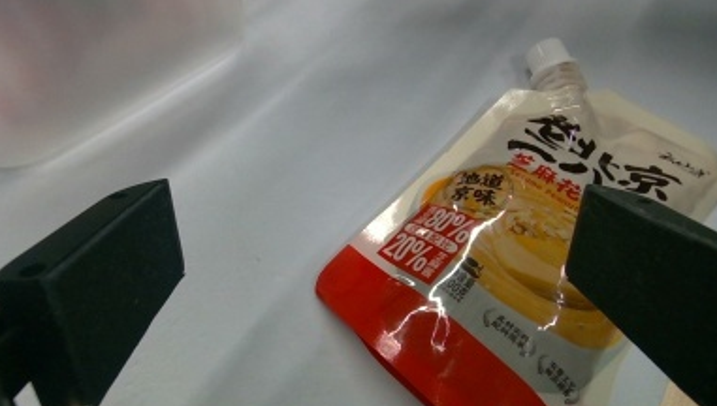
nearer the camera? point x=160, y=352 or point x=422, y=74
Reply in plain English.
It looks like point x=160, y=352 is nearer.
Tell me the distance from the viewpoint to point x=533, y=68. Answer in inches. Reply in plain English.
Roughly 7.7 inches from the viewpoint.
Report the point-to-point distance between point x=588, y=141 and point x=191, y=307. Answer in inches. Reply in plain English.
approx 6.7 inches
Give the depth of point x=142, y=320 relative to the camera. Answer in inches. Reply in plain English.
I'd say 2.8 inches.
